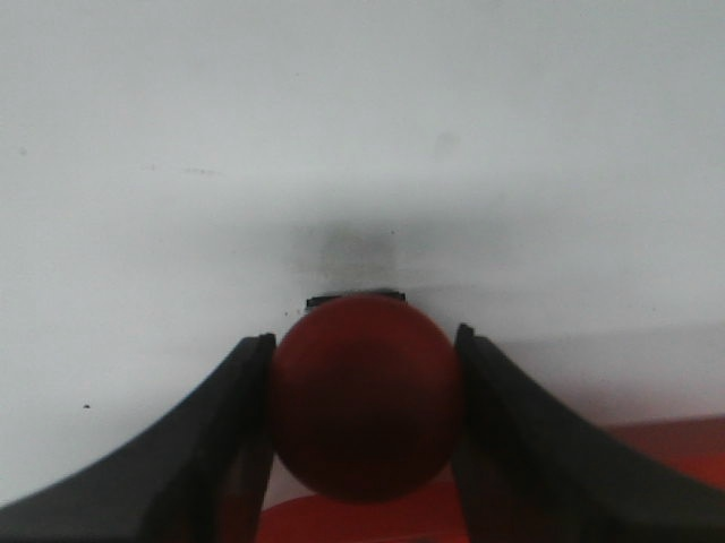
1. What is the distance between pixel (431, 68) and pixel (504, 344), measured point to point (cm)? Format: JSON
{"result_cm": 9.8}
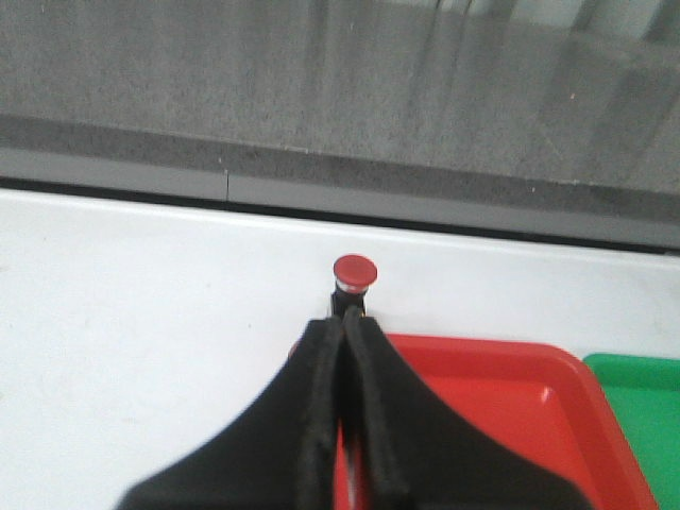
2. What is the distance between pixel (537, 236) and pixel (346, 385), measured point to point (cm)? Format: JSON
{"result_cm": 59.1}
